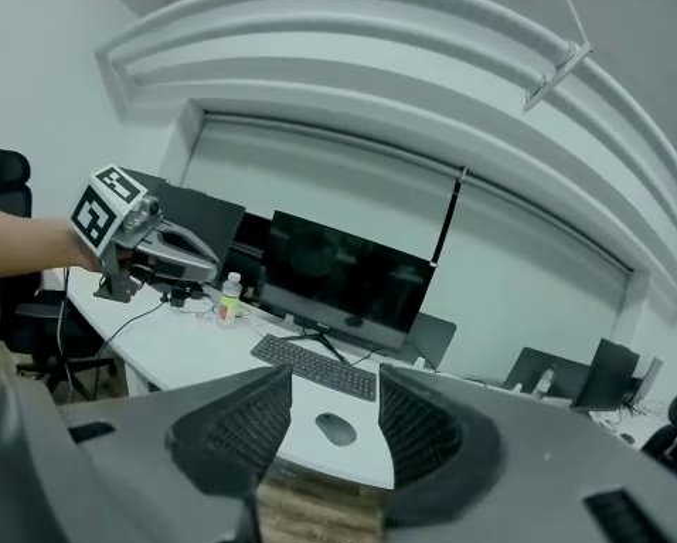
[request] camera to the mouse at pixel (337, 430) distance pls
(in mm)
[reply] 445
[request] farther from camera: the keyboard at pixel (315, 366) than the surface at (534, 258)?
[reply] no
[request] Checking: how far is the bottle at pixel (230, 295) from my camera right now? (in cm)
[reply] 68.8
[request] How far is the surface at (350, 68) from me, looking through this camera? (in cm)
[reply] 76.7
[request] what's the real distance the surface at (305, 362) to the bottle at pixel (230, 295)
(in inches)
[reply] 13.4
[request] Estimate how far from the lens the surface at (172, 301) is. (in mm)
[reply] 627
